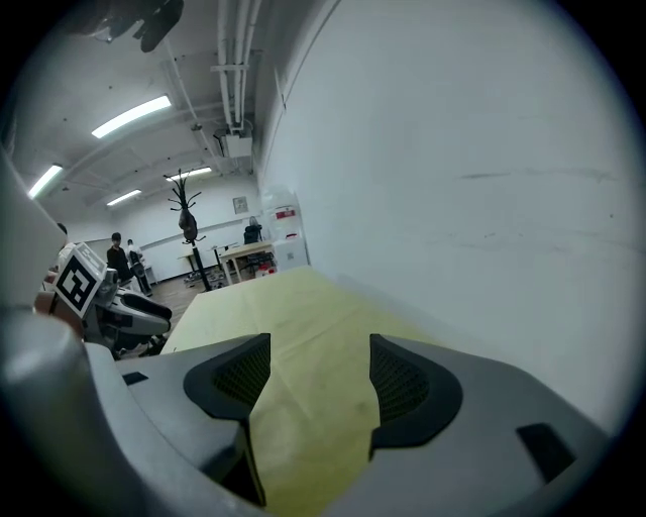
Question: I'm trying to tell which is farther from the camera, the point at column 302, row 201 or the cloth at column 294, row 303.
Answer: point at column 302, row 201

